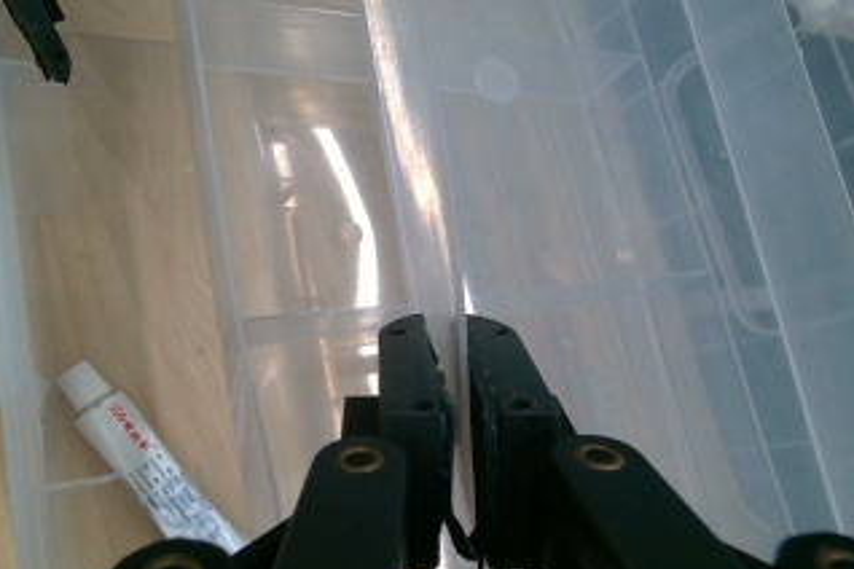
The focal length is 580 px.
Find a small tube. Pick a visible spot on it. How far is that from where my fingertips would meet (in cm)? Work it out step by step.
Where the fingertips would meet: at (440, 367), depth ≈ 11.2 cm
Small tube: at (149, 465), depth ≈ 22.8 cm
Ahead = object depth - fingertip depth = 22.8 - 11.2 = 11.6 cm
Right of the fingertips ≈ -10.5 cm
Down from the fingertips ≈ 4.7 cm
Distance = sqrt(ahead^2 + right^2 + down^2) = sqrt(11.6^2 + (-10.5)^2 + 4.7^2) = 16.3 cm
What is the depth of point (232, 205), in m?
0.284
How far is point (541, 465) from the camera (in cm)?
7.8
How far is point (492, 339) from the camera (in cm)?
10.3
